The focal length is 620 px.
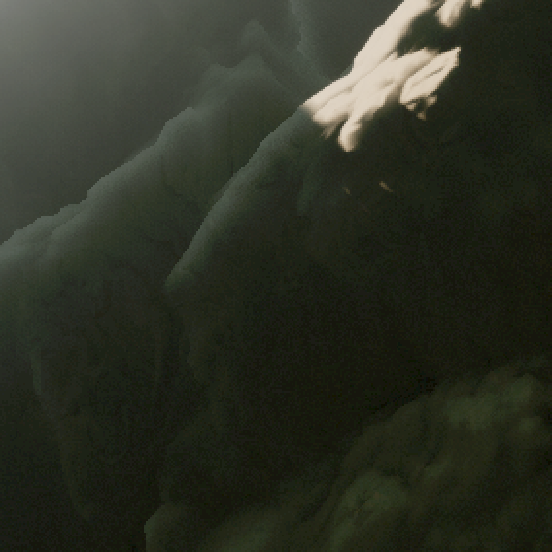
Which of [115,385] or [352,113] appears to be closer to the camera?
[352,113]

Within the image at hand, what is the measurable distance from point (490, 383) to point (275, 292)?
26.4 ft

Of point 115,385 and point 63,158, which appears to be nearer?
point 115,385

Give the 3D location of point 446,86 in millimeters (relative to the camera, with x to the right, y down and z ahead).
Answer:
(5106, -5917, 19371)

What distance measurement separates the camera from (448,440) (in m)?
18.1

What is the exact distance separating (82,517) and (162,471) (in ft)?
16.4

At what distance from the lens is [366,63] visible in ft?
79.1

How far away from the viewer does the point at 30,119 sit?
39.1m

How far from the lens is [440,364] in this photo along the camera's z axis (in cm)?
2071

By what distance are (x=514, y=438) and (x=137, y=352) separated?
14.7 m

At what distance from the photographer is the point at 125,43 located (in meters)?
42.6

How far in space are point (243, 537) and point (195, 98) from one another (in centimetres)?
2497

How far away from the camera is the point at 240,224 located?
76.4 feet

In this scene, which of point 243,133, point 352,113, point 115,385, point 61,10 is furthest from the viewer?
point 61,10

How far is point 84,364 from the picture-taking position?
25.3 meters

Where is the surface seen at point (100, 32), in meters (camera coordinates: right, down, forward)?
(-12.45, -17.25, 40.63)

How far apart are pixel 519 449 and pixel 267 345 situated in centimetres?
977

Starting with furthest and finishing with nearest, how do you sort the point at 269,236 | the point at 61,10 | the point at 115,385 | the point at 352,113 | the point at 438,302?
the point at 61,10, the point at 115,385, the point at 269,236, the point at 352,113, the point at 438,302

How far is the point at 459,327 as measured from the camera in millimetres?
19761

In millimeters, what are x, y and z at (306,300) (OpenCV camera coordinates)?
(913, 711, 23054)

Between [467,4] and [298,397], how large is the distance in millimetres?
14559

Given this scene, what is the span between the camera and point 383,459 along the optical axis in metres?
20.3
